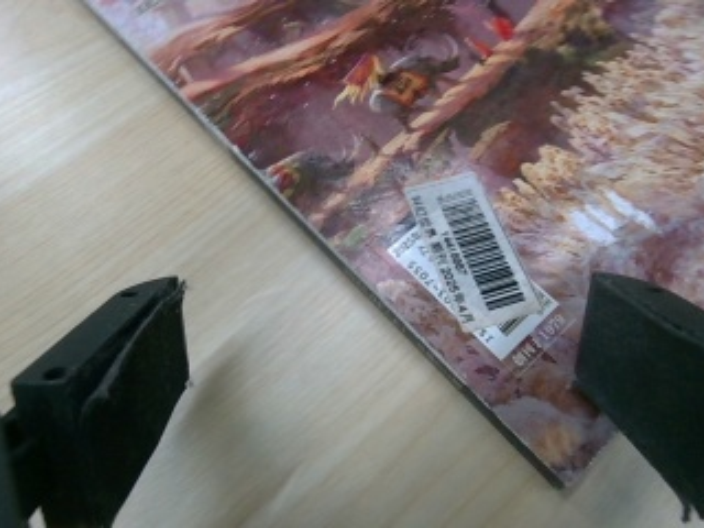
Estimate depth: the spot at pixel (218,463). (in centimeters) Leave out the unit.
10.1

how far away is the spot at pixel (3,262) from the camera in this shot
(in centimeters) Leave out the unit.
12.4

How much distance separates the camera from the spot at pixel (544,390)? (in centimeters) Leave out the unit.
10.3

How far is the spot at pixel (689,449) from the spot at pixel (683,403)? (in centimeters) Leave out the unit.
0.6

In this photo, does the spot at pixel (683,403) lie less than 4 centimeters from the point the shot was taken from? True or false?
False.

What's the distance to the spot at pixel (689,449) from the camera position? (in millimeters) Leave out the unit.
65

